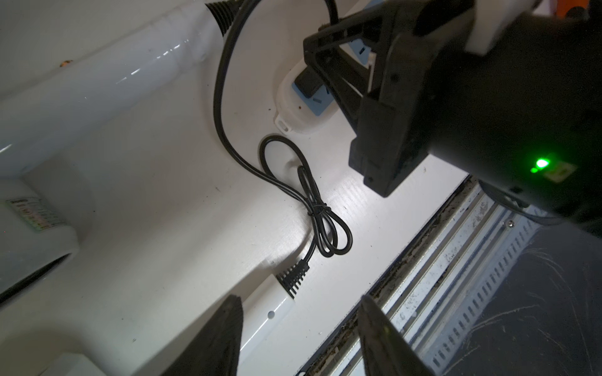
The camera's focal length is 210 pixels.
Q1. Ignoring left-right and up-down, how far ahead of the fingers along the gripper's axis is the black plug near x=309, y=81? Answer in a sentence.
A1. The approach-axis offset between the TCP and the black plug near x=309, y=81 is 131 mm.

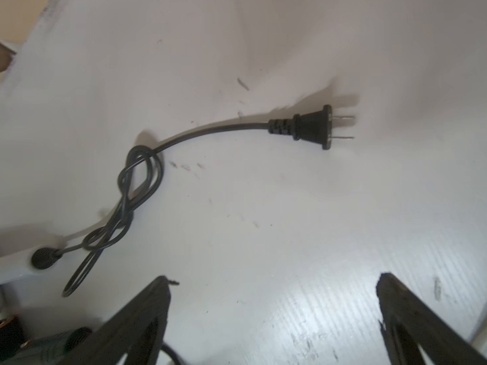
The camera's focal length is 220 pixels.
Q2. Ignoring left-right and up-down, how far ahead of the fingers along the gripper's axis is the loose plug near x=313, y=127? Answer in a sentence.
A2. The approach-axis offset between the TCP and the loose plug near x=313, y=127 is 82 mm.

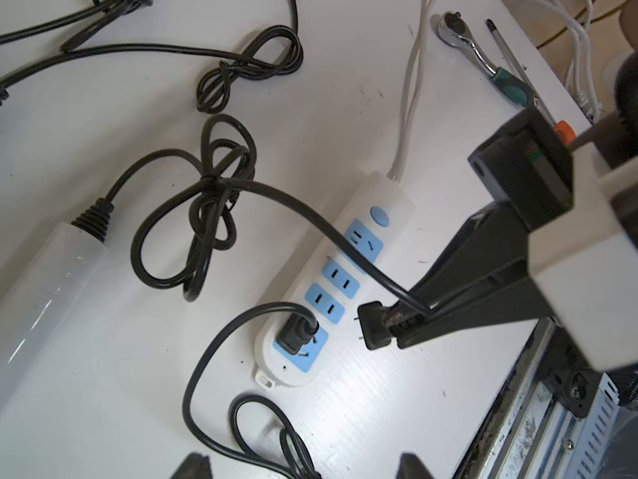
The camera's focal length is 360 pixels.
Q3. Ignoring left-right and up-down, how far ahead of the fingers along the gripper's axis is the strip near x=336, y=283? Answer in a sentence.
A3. The approach-axis offset between the TCP and the strip near x=336, y=283 is 187 mm.

